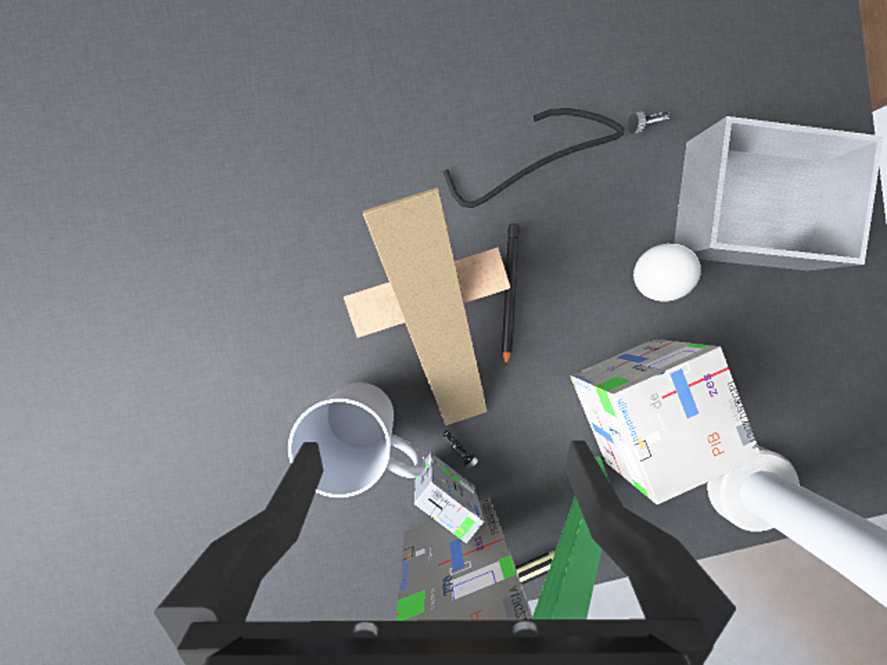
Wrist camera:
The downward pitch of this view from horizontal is 86°.
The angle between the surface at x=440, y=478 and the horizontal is 89°.
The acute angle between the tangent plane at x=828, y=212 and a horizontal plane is 90°.
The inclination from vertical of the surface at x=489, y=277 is 90°.
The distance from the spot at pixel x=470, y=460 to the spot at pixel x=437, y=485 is 67 mm.
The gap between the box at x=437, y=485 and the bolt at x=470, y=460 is 13 mm.
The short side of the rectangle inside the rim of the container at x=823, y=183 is 109 mm.
